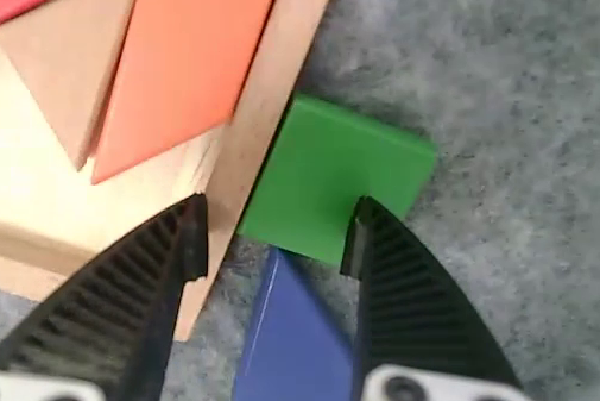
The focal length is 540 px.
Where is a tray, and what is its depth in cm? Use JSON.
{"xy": [300, 69], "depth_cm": 11.0}
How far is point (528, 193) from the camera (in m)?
0.130
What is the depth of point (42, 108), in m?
0.115
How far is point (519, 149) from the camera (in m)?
0.126
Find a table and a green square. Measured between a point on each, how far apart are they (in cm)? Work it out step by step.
Table: pixel (500, 22), depth ≈ 11.6 cm
Green square: pixel (340, 169), depth ≈ 11.8 cm
Offset in the image plane ≈ 4.6 cm
Depth offset = 11.8 − 11.6 = 0.2 cm
Straight-line distance = √(offset in the image plane² + depth offset²) = √(4.6² + 0.2²) = 4.6 cm
